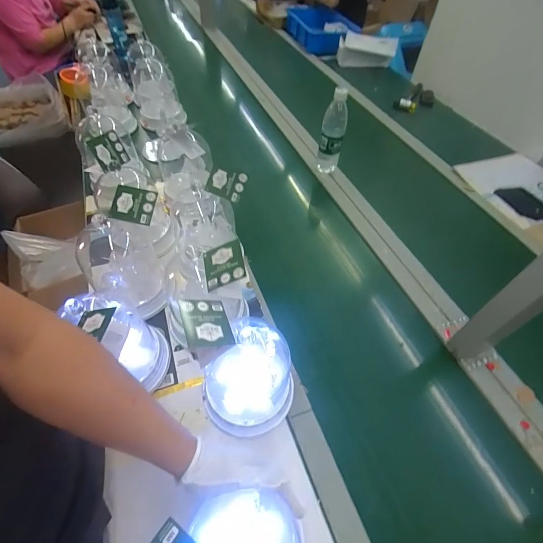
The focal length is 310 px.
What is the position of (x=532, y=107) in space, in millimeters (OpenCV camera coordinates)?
(1221, -768, 1462)

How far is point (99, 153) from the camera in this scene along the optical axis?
59.4 centimetres

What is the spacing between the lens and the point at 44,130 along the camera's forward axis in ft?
4.573

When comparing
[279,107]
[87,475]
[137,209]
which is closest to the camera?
[87,475]

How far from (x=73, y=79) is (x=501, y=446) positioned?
158.4cm

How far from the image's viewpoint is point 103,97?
1.019 m

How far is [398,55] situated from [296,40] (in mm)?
631

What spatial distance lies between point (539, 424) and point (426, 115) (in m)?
1.187

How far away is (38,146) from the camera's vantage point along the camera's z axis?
133.7cm

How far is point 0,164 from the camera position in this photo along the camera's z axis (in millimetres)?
1174

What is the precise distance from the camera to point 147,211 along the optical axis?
1.767ft

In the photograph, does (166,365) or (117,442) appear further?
(166,365)

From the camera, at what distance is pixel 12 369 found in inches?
10.10

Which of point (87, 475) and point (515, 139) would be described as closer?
point (87, 475)

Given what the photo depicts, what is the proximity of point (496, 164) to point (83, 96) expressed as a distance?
53.73 inches

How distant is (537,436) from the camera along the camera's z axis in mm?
525

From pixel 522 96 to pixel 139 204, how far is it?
1.798 meters

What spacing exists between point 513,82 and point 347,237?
1.104 metres

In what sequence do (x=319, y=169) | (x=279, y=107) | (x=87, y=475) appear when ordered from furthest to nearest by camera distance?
(x=279, y=107), (x=319, y=169), (x=87, y=475)

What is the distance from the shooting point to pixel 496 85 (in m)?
1.434

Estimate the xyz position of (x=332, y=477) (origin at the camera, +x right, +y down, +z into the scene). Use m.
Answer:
(0.092, 0.313, 0.474)

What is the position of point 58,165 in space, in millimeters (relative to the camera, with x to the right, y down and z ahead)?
(-877, -436, 1288)

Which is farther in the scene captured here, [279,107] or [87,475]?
[279,107]
